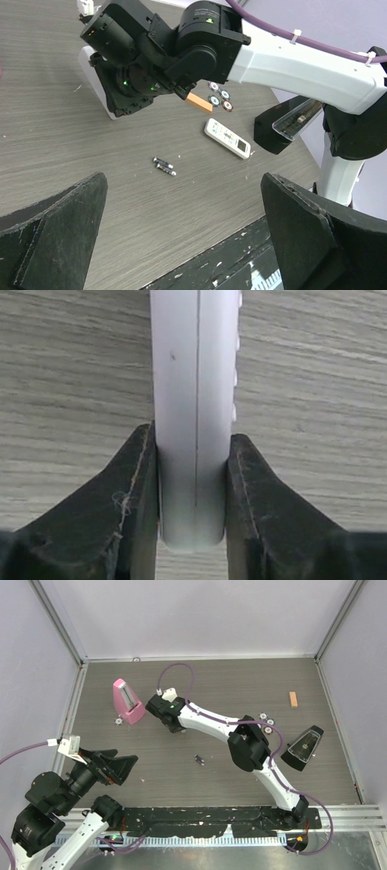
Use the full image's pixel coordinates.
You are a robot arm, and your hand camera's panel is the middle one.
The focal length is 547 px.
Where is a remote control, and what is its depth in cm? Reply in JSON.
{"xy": [197, 305], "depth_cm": 10.1}
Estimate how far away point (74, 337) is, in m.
0.163
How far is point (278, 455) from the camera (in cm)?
19.5
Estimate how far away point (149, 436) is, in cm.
13.5
